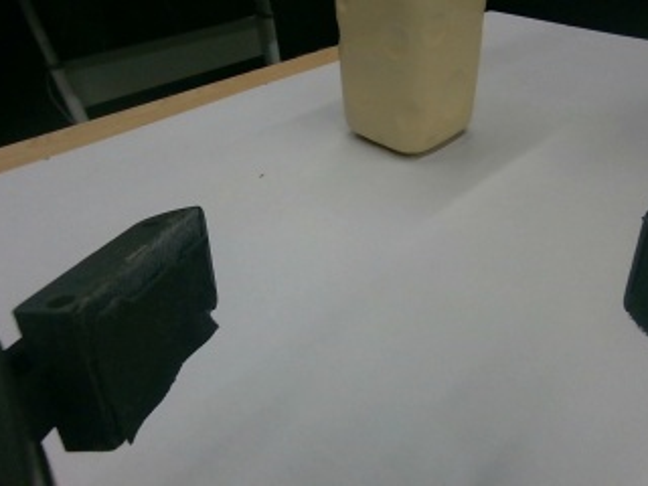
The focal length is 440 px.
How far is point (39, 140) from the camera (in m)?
0.40
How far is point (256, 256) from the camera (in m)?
0.25
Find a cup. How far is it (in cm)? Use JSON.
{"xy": [412, 69], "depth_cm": 28.1}
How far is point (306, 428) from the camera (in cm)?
17.1
